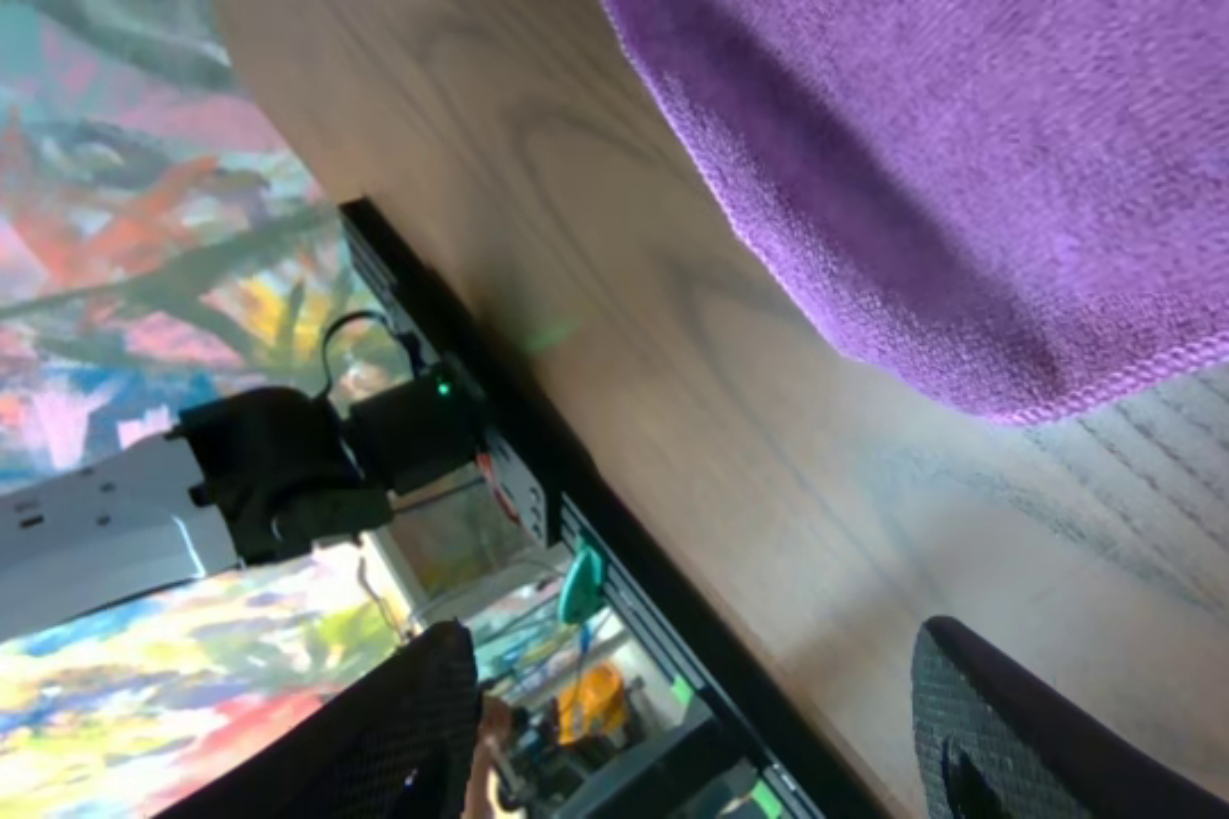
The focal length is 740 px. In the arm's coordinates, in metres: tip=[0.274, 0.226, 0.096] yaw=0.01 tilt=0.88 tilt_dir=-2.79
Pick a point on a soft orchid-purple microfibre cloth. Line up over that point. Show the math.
Soft orchid-purple microfibre cloth: pixel (1063, 196)
Going straight down, the gripper lands at: (1076, 368)
Error right in the picture ≈ -0.015 m
Error up in the picture ≈ 0.030 m
Picture right, in the arm's axes = (cos(yaw), sin(yaw)) = (cos(0.01), sin(0.01)) = (1.000, 0.010)
Picture up, in the arm's axes = (-sin(yaw), cos(yaw)) = (-0.010, 1.000)
Move = error right * picture right + error up * picture up = -0.015 * (1.000, 0.010) + 0.030 * (-0.010, 1.000) = (-0.015, 0.030) m
Target = tip + move = (0.274, 0.226) + (-0.015, 0.030) = (0.259, 0.256) m
Length of the move = sqrt((-0.015)^2 + 0.030^2) = 0.034 m
Lined up already (within 0.02 m)? 0.034 >= 0.02, so no
